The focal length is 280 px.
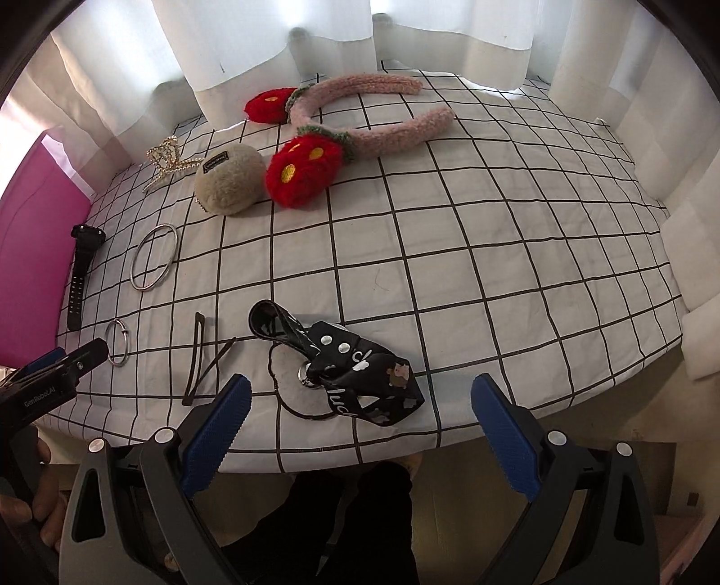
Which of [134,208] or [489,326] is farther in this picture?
[134,208]

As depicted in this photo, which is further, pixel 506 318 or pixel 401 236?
pixel 401 236

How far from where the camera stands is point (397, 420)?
0.143 metres

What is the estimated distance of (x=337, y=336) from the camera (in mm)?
163

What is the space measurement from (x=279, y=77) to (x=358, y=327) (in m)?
0.300

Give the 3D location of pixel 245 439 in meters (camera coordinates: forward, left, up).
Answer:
(0.149, 0.073, -0.084)

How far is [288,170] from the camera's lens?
0.184m

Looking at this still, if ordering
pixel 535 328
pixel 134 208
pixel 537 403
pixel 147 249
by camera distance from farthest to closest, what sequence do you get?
1. pixel 134 208
2. pixel 147 249
3. pixel 535 328
4. pixel 537 403

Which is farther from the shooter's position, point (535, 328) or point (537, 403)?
point (535, 328)

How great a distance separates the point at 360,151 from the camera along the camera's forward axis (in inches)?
7.99

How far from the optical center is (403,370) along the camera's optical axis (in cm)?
13.3

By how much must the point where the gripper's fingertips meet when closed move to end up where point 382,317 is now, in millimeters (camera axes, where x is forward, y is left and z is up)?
(44, -13, 29)

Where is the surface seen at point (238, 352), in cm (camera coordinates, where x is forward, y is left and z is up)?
(17.6, 8.4, -3.1)

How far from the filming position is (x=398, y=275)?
0.596 feet

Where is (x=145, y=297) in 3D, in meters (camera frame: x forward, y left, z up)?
(0.199, 0.199, 0.009)

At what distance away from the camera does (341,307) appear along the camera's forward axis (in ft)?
0.586

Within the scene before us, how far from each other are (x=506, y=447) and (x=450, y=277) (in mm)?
124

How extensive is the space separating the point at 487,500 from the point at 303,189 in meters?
0.975

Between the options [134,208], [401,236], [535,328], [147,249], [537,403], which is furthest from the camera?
[134,208]

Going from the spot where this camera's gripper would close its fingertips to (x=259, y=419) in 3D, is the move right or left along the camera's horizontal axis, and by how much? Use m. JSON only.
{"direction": "left", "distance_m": 0.065}

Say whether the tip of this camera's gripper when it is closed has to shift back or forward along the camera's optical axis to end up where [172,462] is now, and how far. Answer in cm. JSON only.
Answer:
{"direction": "back", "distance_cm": 7.3}

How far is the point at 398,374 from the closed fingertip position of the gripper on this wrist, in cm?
1.8

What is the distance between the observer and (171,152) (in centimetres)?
23.0

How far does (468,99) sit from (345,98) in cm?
14.7

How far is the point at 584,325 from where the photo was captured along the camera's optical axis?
0.152m

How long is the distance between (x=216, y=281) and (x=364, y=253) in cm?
11.7

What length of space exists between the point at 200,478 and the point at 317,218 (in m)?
0.185
